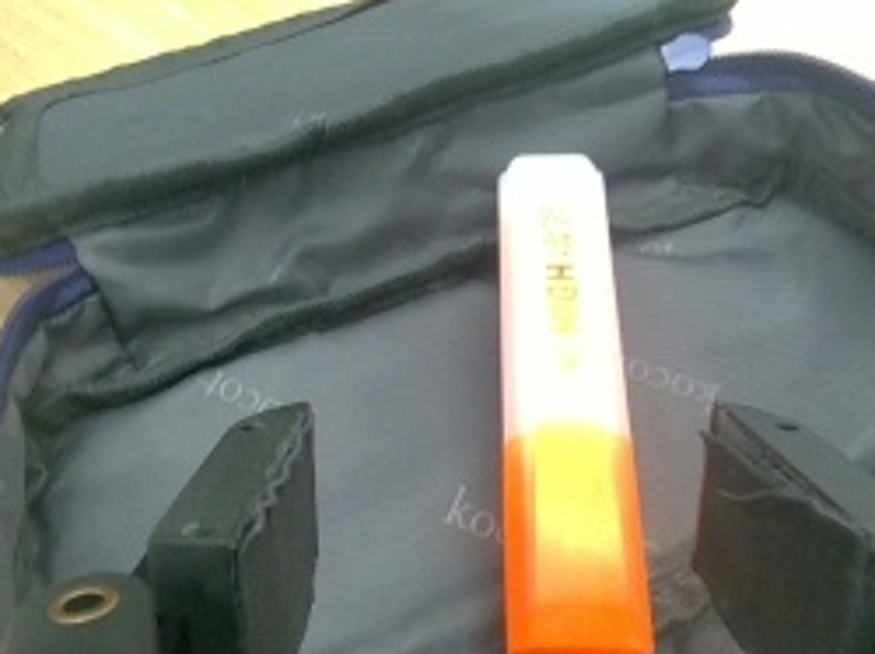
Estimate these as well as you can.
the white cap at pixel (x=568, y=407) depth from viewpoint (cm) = 14
